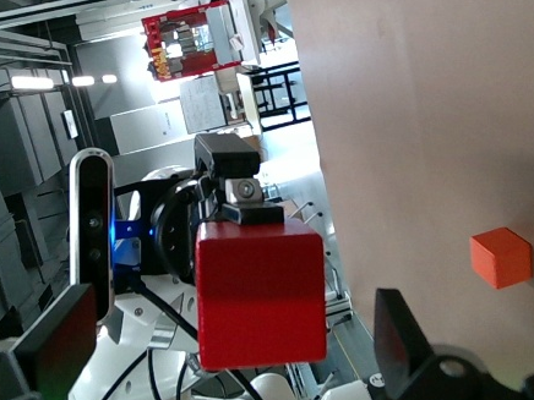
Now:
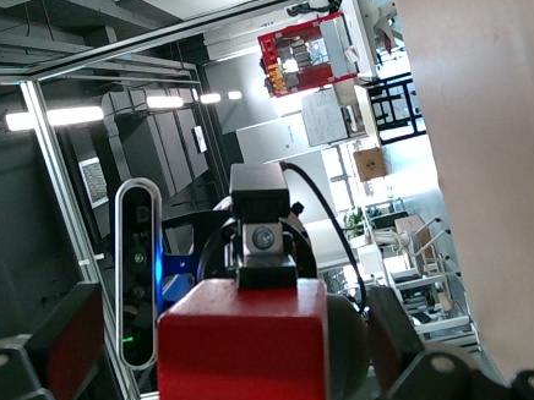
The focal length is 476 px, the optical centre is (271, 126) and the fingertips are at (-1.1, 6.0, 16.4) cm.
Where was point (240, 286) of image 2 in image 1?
[242, 222]
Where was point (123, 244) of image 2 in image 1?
[79, 210]
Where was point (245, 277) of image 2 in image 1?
[245, 215]
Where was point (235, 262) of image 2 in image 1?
[219, 211]
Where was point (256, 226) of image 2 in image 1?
[239, 180]
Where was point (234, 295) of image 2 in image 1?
[238, 228]
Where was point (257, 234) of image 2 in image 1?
[241, 186]
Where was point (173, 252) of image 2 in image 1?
[120, 218]
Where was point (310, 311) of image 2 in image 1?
[307, 232]
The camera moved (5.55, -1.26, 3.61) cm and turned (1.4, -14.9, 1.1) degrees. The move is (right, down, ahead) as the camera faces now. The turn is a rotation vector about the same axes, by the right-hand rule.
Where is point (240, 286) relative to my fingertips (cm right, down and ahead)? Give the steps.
Match in image 1: (242, 222)
Lens distortion: small
With the camera's turn undone = (242, 222) rotated by (-1.4, 14.9, -1.1) degrees = (369, 236)
Parallax in x = 369 - 240 = 129 px
Pixels from centre = 369 - 271 = 98 px
Depth = (focal length * move right - pixels from centre * move ahead) / parallax = (476 * 5.55 - 98 * 3.61) / 129 = (2641.8 - 353.78) / 129 = 2288.02 / 129 = 17.7 cm
Right of the camera = (x - centre x) * depth / focal length = (240 - 271) * 17.7 / 476 = -1.2 cm
Down from the camera = (y - centre y) * depth / focal length = (286 - 126) * 17.7 / 476 = 5.9 cm
Offset = (right, down, depth) - fingertips = (-1.2, 5.9, 17.7) - (-1.1, 6.0, 16.4) = (-0.1, -0.1, 1.3) cm
If I closed now, would that point be between the fingertips? maybe
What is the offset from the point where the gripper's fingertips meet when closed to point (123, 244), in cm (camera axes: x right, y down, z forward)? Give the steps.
Match in image 1: (79, 210)
Lens distortion: small
With the camera's turn undone = (79, 210) rotated by (-1.4, 14.9, -1.1) degrees = (213, 219)
Parallax in x = 213 - 123 = 90 px
Pixels from centre = 213 - 271 = -58 px
Depth = (focal length * move right - pixels from centre * move ahead) / parallax = (476 * 5.55 - (-58) * 3.61) / 90 = (2641.8 - (-209.38)) / 90 = 2851.18 / 90 = 31.7 cm
Right of the camera = (x - centre x) * depth / focal length = (123 - 271) * 31.7 / 476 = -9.9 cm
Down from the camera = (y - centre y) * depth / focal length = (244 - 126) * 31.7 / 476 = 7.9 cm
Offset = (right, down, depth) - fingertips = (-9.9, 7.9, 31.7) - (-1.1, 6.0, 16.4) = (-8.8, 1.9, 15.3) cm
If I closed now, would that point be between the fingertips? no
